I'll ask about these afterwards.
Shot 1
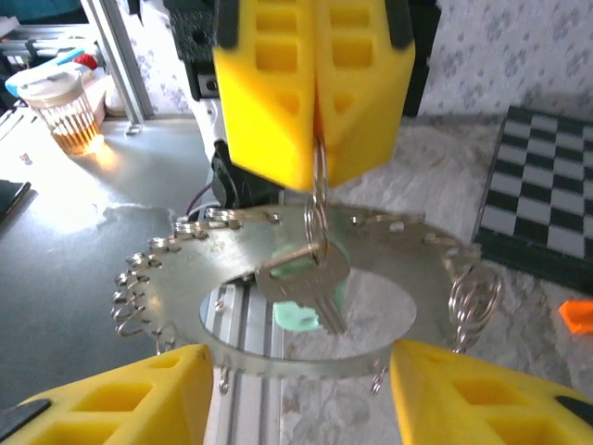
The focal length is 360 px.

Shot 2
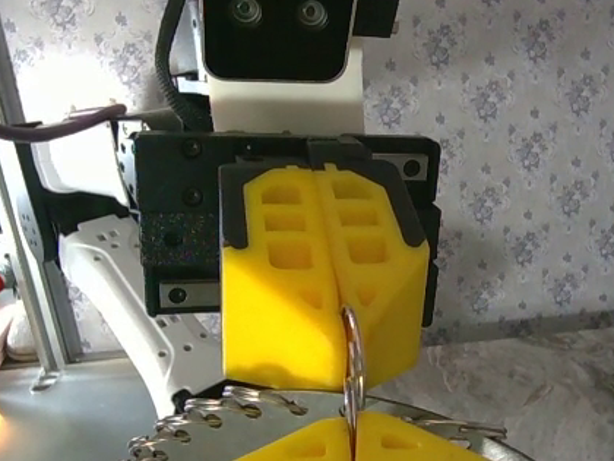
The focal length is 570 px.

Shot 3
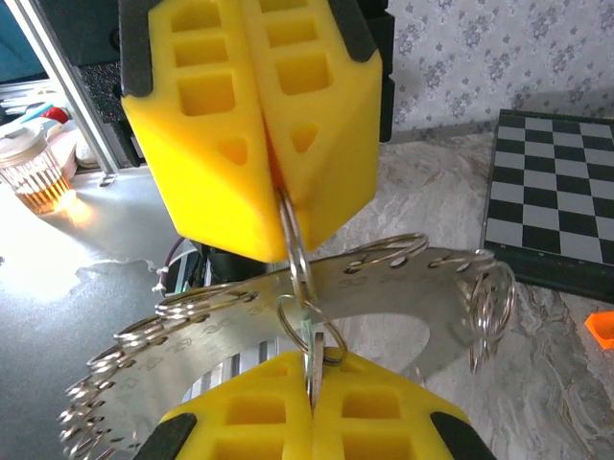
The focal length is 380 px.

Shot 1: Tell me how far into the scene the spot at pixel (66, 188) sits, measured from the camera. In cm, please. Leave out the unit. 59.0
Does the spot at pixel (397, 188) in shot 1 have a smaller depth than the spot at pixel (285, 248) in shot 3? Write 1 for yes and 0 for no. 0
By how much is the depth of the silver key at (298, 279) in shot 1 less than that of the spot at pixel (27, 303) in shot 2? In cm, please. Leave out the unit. 60.4
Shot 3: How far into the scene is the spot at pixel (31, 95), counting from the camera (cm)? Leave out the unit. 96.1
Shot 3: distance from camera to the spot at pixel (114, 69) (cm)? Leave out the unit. 11.2
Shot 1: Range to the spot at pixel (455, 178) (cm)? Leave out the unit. 59.3
